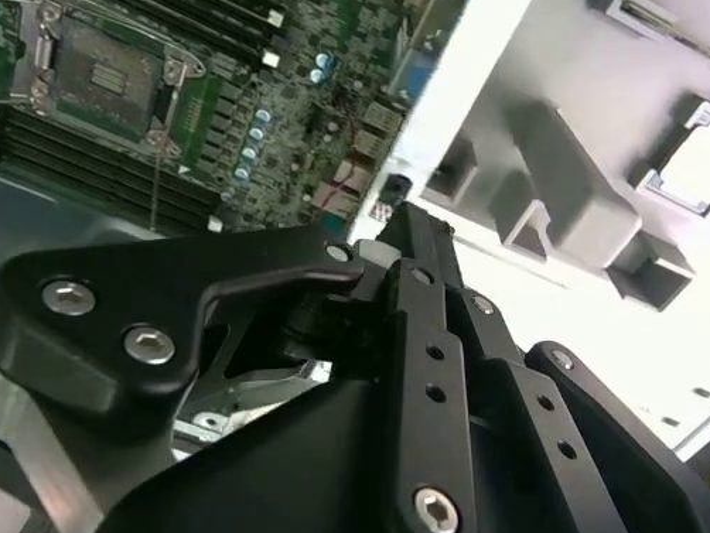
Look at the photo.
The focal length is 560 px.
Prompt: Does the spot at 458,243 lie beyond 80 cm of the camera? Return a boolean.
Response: false

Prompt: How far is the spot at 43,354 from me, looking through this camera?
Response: 6.8 cm

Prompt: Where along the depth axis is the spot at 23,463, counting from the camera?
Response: 7.4 cm

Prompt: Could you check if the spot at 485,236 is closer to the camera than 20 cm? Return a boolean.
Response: false

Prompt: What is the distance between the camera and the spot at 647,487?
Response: 9.2 cm

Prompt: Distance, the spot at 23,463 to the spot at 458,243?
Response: 34.8 cm

